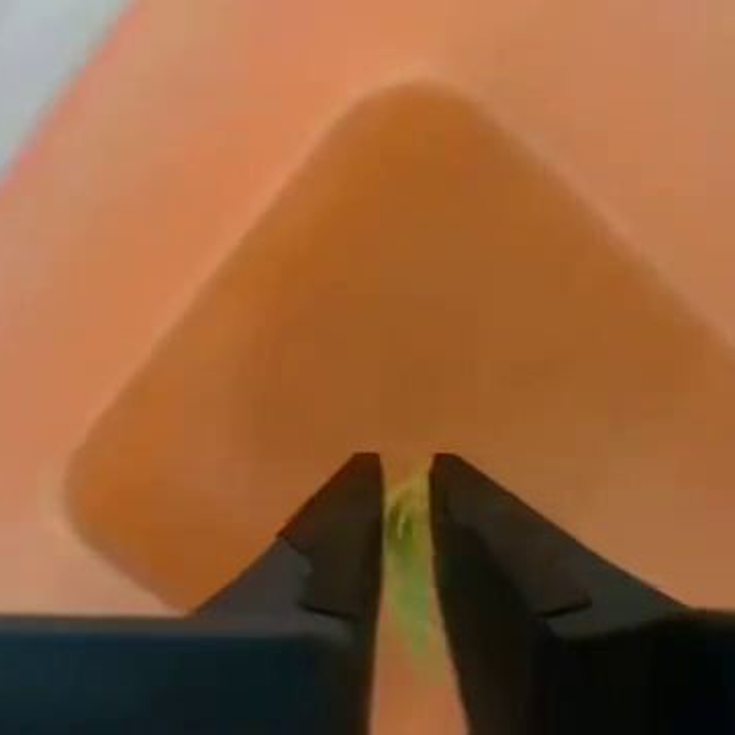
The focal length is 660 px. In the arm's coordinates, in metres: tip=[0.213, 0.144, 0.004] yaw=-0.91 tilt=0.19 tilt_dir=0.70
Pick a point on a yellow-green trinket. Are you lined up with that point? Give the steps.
Yellow-green trinket: at (407, 550)
Where the gripper would land: (407, 465)
Error right in the image ~ 0.001 m
Error up in the image ~ -0.017 m
Image right, in the arm's axes = (cos(yaw), sin(yaw)) = (cos(-0.91), sin(-0.91)) = (0.614, -0.790)
Image up, in the arm's axes = (-sin(yaw), cos(yaw)) = (0.790, 0.614)
Move = error right * image right + error up * image up = 0.001 * (0.614, -0.790) + (-0.017) * (0.790, 0.614) = (-0.013, -0.011) m
Goal = tip + move = (0.213, 0.144) + (-0.013, -0.011) = (0.200, 0.133) m
Length of the move = sqrt((-0.013)**2 + (-0.011)**2) = 0.017 m
Lined up (within 0.02 m)? 0.017 < 0.02, so yes
